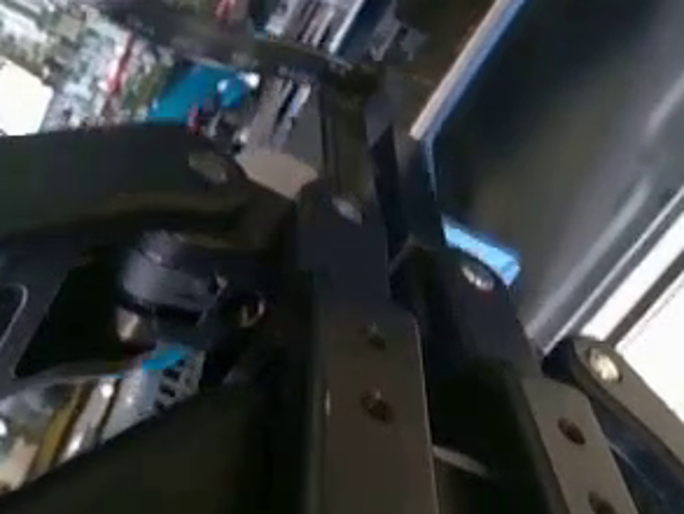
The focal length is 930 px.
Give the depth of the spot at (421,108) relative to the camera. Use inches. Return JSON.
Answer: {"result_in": 7.0}
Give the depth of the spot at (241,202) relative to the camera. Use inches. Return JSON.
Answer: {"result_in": 4.3}
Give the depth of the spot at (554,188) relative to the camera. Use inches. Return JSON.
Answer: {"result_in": 8.9}
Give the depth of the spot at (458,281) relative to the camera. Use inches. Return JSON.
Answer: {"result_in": 4.8}
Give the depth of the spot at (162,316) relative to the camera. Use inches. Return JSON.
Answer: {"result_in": 4.3}
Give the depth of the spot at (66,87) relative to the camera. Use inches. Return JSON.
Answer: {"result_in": 12.5}
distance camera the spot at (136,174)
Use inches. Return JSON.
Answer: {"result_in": 4.1}
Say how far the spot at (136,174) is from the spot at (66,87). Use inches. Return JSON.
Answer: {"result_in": 9.1}
